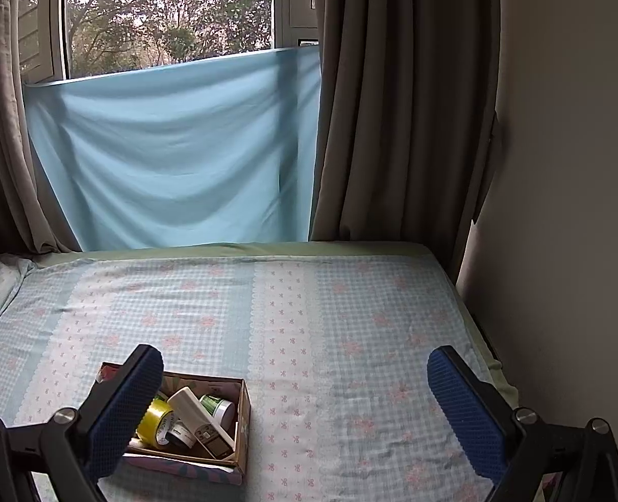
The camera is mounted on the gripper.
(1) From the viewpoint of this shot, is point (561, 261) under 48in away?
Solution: Yes.
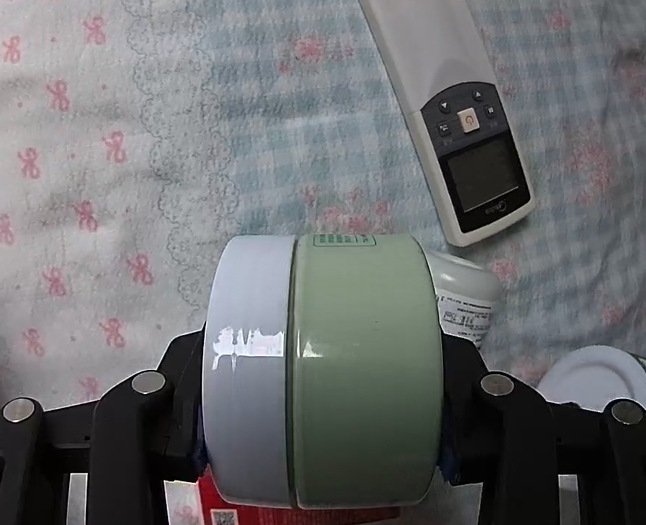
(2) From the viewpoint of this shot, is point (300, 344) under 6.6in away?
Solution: Yes.
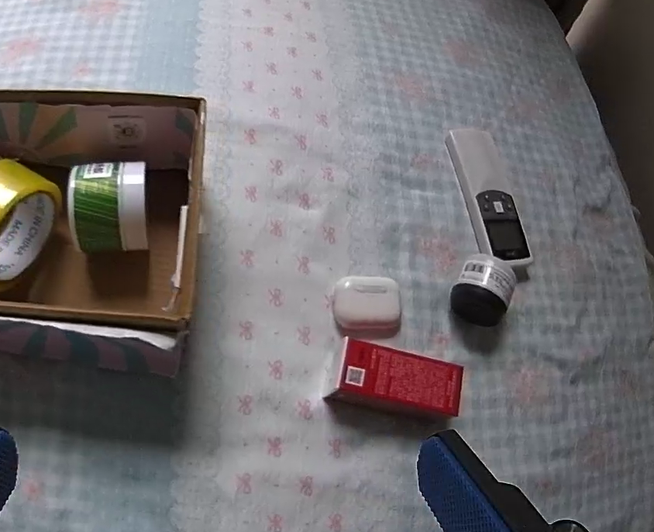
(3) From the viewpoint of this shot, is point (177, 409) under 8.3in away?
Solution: No.
